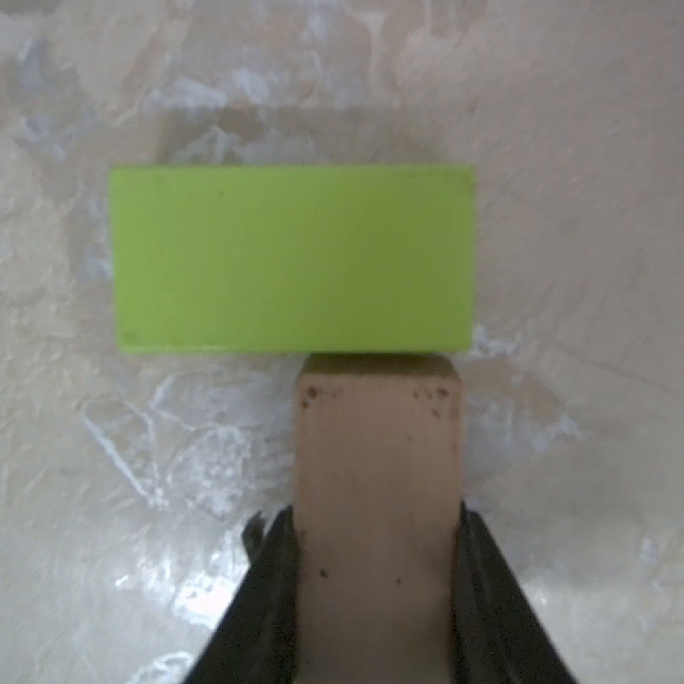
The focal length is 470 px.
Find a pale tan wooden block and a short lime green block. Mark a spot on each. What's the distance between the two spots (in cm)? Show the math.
Pale tan wooden block: at (377, 502), depth ≈ 8.2 cm
Short lime green block: at (317, 258), depth ≈ 7.7 cm
Offset in the image plane ≈ 4.1 cm
Depth offset = 8.2 - 7.7 = 0.5 cm
Distance = √(offset in the image plane² + depth offset²) = √(4.1² + 0.5²) = 4.1 cm
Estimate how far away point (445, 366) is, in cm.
8.6
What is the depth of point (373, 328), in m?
0.08
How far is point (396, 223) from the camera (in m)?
0.08
